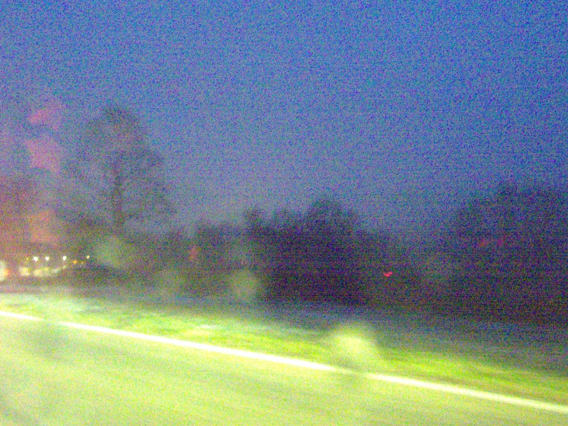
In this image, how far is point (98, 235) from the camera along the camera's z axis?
1972 inches

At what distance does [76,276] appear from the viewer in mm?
42527

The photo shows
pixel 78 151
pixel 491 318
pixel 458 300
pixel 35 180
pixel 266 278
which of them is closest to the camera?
pixel 491 318

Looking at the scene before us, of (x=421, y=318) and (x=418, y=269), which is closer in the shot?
(x=421, y=318)

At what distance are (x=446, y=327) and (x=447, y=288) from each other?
5220mm

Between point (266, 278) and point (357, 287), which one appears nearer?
point (357, 287)

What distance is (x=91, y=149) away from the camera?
164 feet

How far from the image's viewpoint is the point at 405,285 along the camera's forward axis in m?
20.4

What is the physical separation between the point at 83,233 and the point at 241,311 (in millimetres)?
31355

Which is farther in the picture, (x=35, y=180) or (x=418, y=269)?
(x=35, y=180)

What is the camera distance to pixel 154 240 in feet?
161

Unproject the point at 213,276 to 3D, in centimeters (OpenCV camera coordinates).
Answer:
(-447, 395, 3066)

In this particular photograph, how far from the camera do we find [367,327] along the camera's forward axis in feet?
39.6

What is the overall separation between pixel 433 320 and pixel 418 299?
381 centimetres

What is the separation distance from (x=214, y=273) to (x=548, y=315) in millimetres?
20274

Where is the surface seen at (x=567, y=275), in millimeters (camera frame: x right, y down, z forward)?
(9194, 1998, 16019)

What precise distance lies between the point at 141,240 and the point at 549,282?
126 feet

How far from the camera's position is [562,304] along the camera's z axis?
1573 cm

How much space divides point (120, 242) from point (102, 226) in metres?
8.37

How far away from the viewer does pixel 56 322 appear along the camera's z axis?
1023 centimetres

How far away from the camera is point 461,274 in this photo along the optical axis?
18413mm

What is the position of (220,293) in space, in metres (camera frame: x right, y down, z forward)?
(-3.71, 4.56, 27.99)

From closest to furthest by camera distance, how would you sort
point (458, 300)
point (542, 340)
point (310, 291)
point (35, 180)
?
point (542, 340) < point (458, 300) < point (310, 291) < point (35, 180)
